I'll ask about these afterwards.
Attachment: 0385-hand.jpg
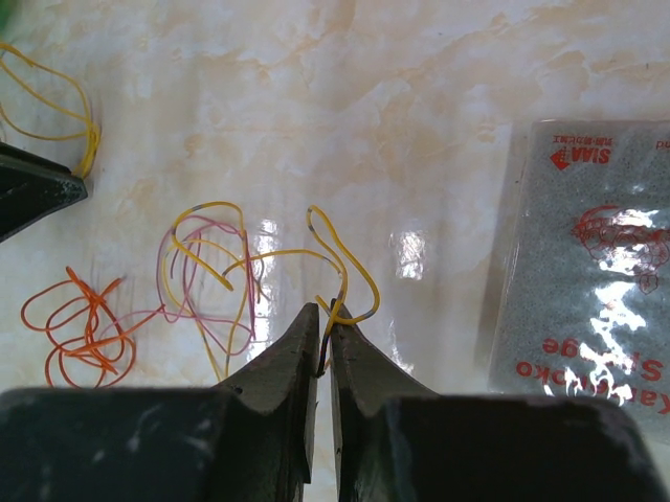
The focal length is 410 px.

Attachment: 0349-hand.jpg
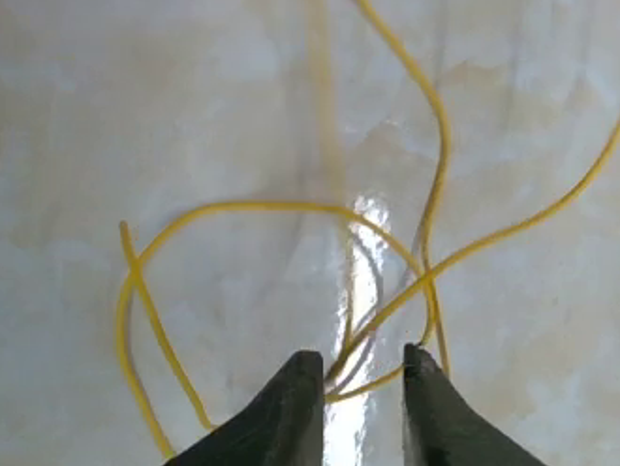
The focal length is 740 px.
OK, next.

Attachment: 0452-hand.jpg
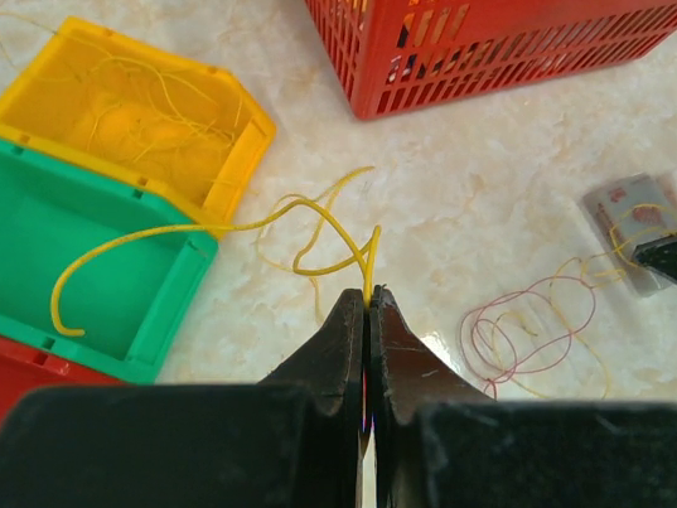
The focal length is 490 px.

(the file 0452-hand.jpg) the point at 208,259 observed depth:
391 mm
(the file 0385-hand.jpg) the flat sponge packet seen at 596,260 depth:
150 mm
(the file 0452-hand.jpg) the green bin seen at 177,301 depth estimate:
372 mm
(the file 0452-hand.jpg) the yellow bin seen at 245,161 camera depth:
421 mm
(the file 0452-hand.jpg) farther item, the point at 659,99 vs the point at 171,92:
The point at 659,99
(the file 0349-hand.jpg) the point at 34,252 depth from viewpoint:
179 mm
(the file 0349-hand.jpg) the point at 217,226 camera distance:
192 mm
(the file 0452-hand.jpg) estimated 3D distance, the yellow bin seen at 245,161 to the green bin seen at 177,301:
130 mm
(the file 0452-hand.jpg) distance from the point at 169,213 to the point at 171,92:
132 mm
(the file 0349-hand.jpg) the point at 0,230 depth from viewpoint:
176 mm
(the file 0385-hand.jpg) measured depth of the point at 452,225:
195 mm
